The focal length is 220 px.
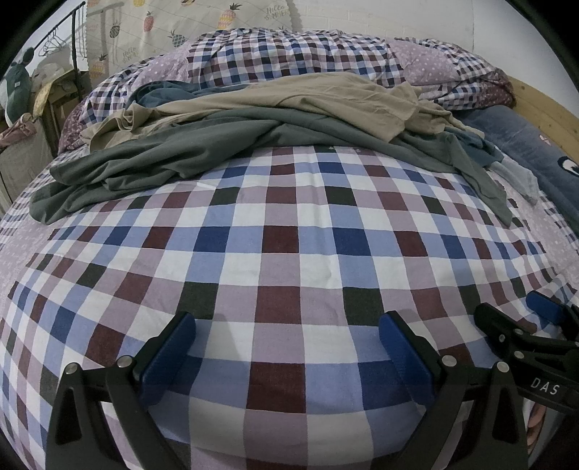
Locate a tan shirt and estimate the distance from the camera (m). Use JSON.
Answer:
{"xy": [289, 97], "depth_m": 0.240}

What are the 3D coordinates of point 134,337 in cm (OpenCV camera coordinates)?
(-8.1, 4.7, 9.3)

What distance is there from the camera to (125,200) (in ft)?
0.65

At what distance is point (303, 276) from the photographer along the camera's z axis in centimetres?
13.1

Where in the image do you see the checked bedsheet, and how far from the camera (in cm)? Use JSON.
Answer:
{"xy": [282, 231], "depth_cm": 15.5}

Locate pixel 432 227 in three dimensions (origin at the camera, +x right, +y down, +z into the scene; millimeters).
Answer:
(128, -20, 162)

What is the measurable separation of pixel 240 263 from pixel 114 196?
198mm

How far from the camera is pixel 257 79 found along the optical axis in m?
0.49

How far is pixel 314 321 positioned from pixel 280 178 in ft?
0.46

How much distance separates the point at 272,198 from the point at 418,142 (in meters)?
0.24

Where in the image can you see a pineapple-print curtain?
[173,25]

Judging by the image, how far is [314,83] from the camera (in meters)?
0.27

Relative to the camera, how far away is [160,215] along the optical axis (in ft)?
0.57

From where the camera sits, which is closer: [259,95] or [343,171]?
[343,171]

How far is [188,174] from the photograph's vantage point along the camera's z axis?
20.8 cm

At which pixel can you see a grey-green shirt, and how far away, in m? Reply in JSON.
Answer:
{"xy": [173, 152], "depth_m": 0.196}

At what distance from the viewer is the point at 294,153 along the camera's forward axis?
0.780 feet

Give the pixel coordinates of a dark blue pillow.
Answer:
(535, 152)

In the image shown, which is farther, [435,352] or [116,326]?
[116,326]

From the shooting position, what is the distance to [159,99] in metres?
0.31

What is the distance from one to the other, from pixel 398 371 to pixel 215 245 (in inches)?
5.23

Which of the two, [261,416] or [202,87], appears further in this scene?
[202,87]

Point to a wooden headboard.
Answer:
(543, 105)
